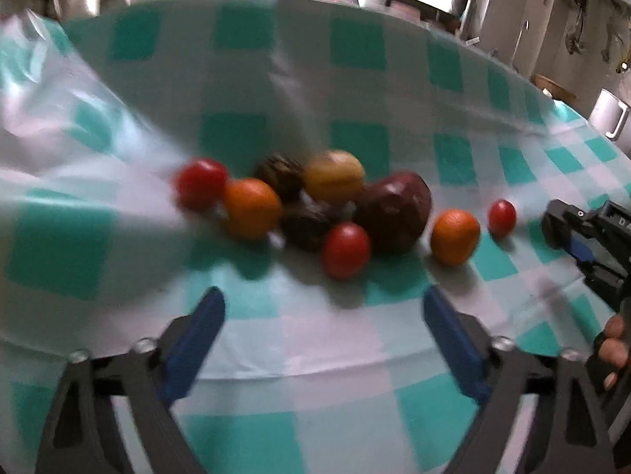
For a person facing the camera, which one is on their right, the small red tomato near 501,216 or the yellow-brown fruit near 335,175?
The yellow-brown fruit
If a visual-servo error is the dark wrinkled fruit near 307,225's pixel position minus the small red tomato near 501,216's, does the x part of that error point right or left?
Left
